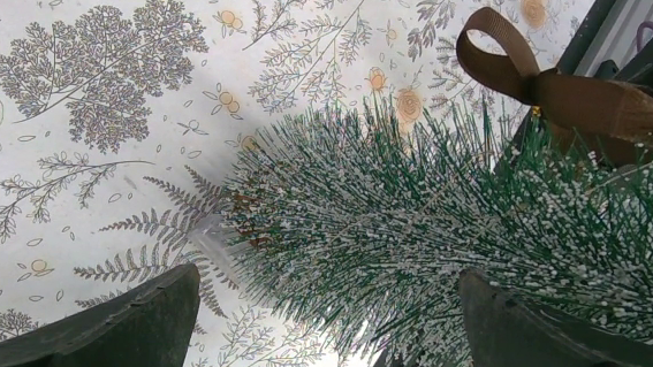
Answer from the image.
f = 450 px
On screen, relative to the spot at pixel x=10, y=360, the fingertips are higher.
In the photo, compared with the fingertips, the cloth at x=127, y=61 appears higher.
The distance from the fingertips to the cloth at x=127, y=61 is 234 mm.
